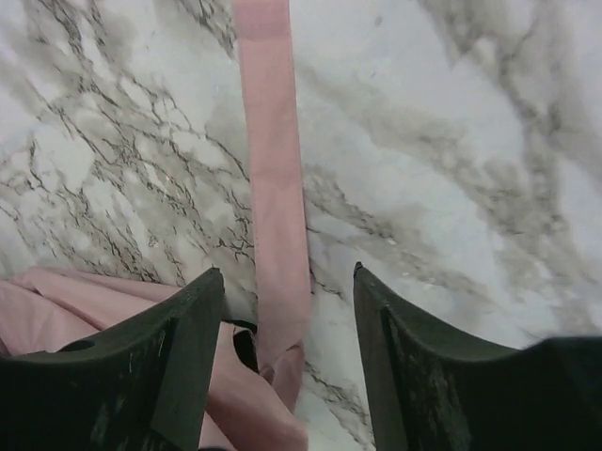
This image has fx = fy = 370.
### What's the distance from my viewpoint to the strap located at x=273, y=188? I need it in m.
~0.213 m.

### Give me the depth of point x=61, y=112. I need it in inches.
~8.5 in.

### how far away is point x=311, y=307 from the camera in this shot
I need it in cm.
~22.1 cm.

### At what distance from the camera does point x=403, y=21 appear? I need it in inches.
~7.7 in.

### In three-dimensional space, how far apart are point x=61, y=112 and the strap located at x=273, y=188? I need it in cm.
~13.4 cm.

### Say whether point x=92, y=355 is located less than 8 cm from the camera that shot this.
Yes.

